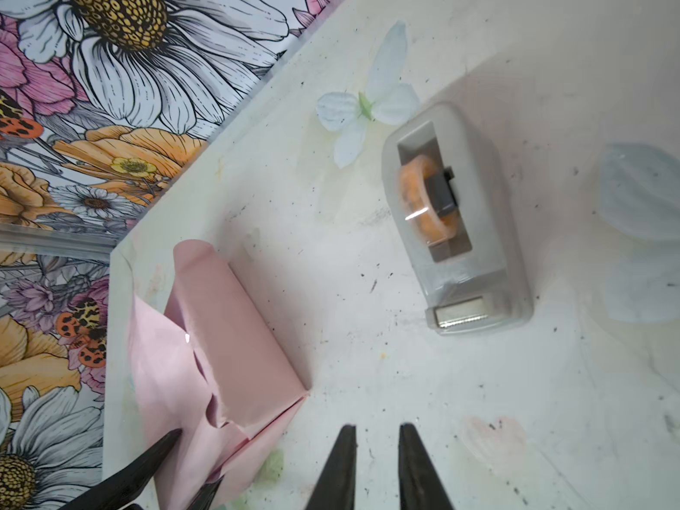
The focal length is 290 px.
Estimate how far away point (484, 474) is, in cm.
17.1
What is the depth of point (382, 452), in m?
0.213
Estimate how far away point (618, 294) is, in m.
0.142
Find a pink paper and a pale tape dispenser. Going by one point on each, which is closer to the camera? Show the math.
Pink paper: at (218, 384), depth: about 20.6 cm
Pale tape dispenser: at (446, 191), depth: about 14.4 cm
Comparison: 14.4 < 20.6
Answer: pale tape dispenser
